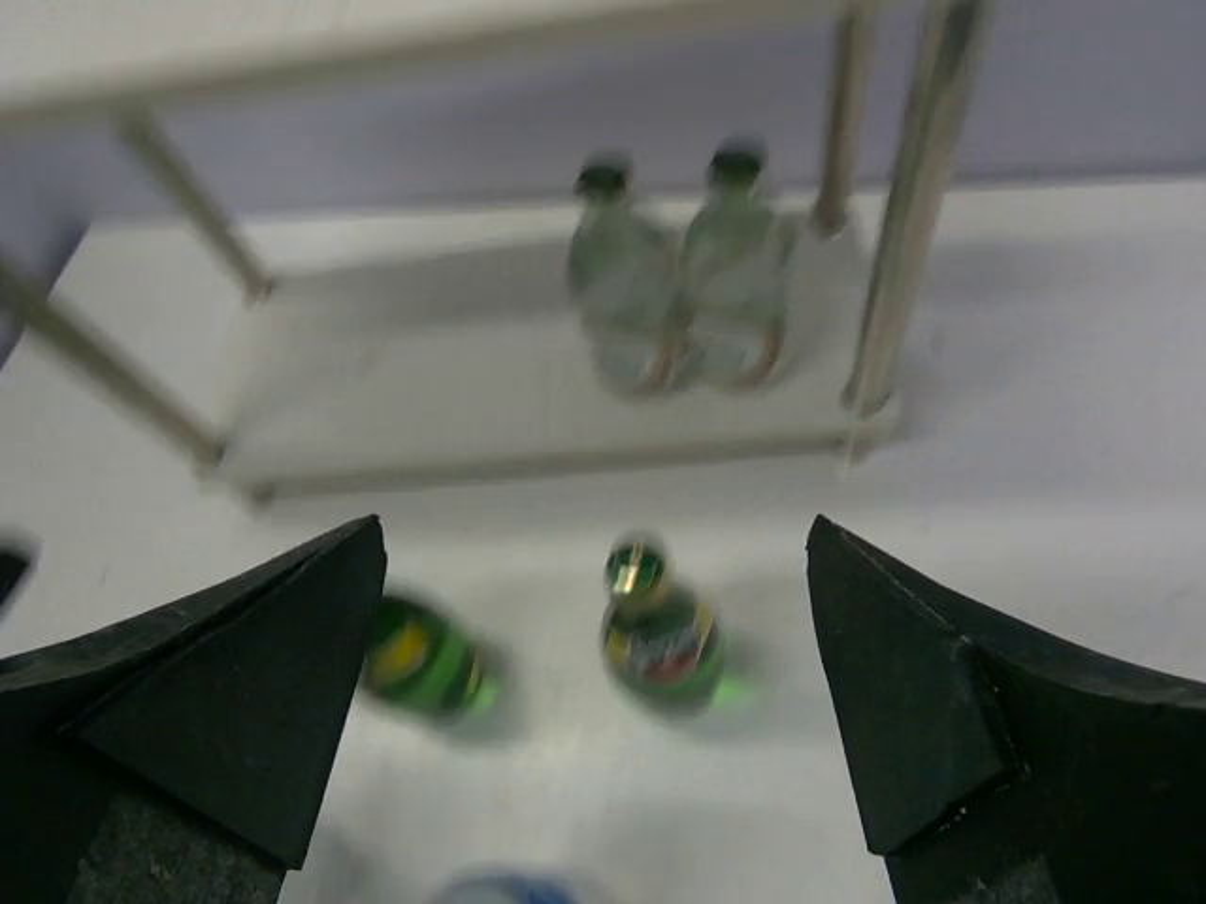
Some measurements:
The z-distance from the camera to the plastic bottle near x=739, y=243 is 38.7 centimetres.
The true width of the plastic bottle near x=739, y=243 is 5.8 centimetres.
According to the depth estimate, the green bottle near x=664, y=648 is 35.0 centimetres from the camera.
